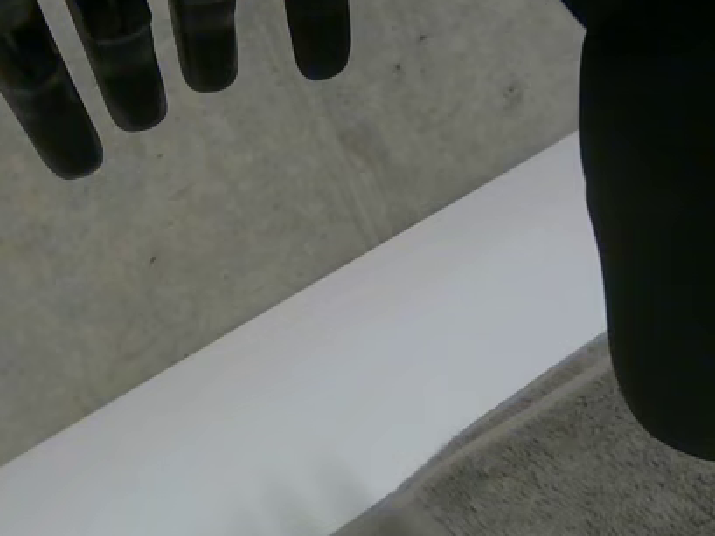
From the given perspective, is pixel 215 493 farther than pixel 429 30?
No

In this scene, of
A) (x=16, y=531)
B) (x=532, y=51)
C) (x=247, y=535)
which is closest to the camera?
(x=247, y=535)

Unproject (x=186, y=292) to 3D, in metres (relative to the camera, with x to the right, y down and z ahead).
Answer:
(-0.167, 0.024, 0.664)

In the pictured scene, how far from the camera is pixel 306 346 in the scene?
0.587 m

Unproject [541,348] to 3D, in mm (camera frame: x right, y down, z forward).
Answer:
(118, 52, 441)

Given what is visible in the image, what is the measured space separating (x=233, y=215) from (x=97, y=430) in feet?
0.780

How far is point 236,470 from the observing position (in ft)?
1.473

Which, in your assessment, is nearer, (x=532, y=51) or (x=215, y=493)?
(x=215, y=493)

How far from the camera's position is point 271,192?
68.2cm

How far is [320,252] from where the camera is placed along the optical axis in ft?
2.325

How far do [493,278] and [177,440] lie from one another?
0.282 meters

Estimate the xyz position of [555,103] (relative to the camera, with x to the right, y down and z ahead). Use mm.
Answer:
(220, -183, 787)

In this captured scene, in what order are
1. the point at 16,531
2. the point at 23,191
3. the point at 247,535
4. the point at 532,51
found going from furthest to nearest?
the point at 532,51 → the point at 23,191 → the point at 16,531 → the point at 247,535

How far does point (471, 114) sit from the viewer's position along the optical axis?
750 millimetres

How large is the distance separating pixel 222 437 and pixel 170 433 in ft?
0.211

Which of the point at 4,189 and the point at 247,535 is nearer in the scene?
the point at 247,535

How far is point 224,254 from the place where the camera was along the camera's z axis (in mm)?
673

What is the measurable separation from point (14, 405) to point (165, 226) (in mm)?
218

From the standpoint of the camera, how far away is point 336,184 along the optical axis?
705 mm

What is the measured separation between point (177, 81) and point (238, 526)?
413 mm

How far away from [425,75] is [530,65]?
0.128 meters

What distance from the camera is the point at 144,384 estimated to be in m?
0.648

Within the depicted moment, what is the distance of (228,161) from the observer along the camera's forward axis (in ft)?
2.172
